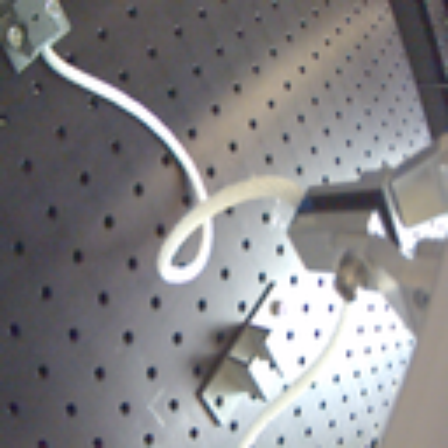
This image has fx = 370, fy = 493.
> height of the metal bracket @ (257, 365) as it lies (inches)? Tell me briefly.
As it sits, the metal bracket @ (257, 365) is 1.1 in tall.
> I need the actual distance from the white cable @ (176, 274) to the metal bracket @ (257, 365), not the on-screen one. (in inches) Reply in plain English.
Straight-line distance, the white cable @ (176, 274) to the metal bracket @ (257, 365): 2.9 in.
